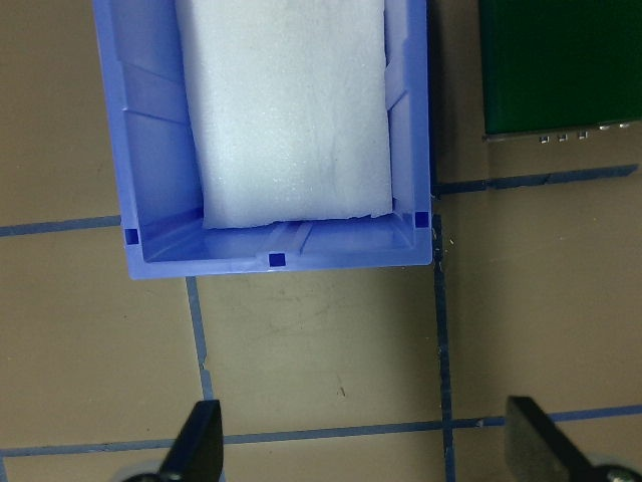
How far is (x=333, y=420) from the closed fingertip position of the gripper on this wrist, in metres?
0.340

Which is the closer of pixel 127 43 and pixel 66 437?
pixel 127 43

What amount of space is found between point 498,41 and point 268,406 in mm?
389

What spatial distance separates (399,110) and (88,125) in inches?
11.45

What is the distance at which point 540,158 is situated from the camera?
0.422 m

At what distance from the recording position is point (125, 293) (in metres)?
0.460

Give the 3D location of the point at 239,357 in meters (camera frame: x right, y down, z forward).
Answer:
(-0.085, 0.116, 0.468)

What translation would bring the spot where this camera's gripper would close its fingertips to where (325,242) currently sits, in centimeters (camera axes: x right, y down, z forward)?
(-1.1, -5.8, 17.8)

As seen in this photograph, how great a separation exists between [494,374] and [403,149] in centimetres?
26.4

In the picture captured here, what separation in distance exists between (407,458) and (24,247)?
0.440 metres

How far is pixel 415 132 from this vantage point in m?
0.290

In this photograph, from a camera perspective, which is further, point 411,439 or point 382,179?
point 411,439

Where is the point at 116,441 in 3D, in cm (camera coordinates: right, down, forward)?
(-21.8, 21.0, 49.0)

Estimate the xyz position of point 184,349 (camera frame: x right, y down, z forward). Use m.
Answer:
(-0.141, 0.108, 0.469)

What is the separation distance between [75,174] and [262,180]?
0.186 metres

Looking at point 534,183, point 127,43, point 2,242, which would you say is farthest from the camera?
point 2,242

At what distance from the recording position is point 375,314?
1.492 feet

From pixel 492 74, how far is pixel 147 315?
378 millimetres

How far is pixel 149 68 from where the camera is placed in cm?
33.2

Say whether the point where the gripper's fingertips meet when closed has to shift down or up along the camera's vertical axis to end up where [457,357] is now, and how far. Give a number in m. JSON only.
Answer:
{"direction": "down", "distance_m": 0.056}

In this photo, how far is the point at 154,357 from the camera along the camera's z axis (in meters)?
0.471

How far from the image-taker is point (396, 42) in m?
0.329

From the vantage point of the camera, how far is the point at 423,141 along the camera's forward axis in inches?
11.42

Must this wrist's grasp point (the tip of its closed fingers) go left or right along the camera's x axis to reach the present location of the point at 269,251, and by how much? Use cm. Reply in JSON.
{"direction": "left", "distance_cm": 4.9}

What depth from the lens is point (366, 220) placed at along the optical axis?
0.404 metres

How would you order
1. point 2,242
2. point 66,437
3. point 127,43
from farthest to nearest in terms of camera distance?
1. point 66,437
2. point 2,242
3. point 127,43

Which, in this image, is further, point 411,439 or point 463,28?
point 411,439
